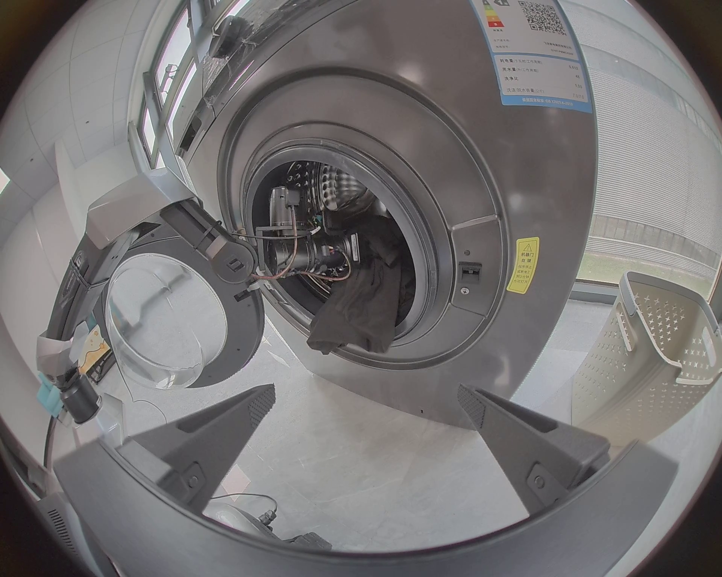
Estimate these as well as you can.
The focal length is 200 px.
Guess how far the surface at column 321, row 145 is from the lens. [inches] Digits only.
6.2
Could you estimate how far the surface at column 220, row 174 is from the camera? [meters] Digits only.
0.245
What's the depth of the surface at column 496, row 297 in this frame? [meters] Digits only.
0.165
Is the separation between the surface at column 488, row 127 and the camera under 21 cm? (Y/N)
Y
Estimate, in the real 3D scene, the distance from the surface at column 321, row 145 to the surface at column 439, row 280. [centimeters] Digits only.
17.7
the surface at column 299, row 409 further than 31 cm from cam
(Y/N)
Y
